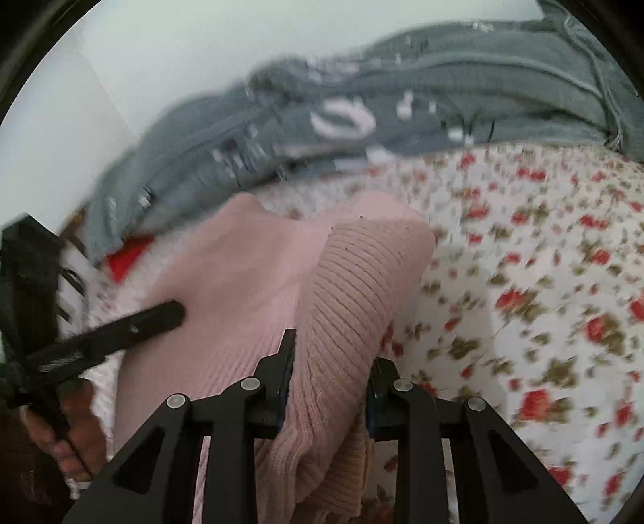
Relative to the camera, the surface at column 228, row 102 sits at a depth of 16 in.
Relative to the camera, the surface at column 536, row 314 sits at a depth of 5 in.
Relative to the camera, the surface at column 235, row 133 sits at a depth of 16 in.
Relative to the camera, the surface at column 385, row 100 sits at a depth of 11 in.
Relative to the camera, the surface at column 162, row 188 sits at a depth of 18 in.
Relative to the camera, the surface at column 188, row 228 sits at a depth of 24 in.
